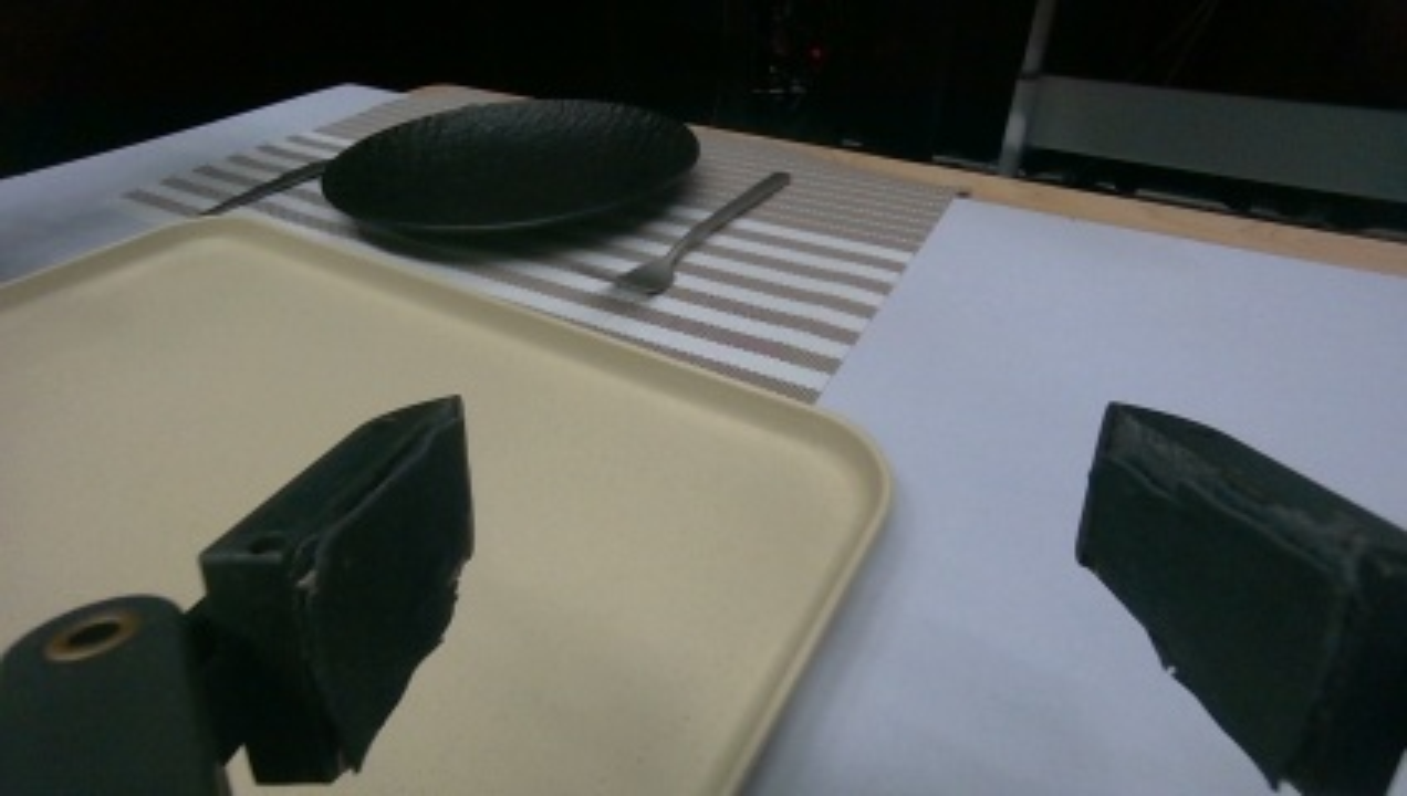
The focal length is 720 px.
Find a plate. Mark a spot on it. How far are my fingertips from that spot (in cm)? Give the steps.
Where the fingertips would meet: at (758, 452), depth: about 11.2 cm
Plate: at (519, 164), depth: about 43.7 cm
Forward = object depth - fingertip depth = 43.7 - 11.2 = 32.5 cm
Right of the fingertips: about -11.9 cm
Down from the fingertips: about -15.1 cm
Total distance = sqrt(forward^2 + right^2 + down^2) = sqrt(32.5^2 + (-11.9)^2 + (-15.1)^2) = 37.8 cm
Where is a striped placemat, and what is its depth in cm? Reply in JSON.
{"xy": [768, 306], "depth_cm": 31.4}
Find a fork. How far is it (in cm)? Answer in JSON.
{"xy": [648, 280], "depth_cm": 33.0}
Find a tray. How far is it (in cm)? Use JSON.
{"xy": [681, 499], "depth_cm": 22.0}
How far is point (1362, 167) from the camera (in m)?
1.323
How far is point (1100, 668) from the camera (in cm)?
17.5
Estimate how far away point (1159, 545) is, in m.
0.079
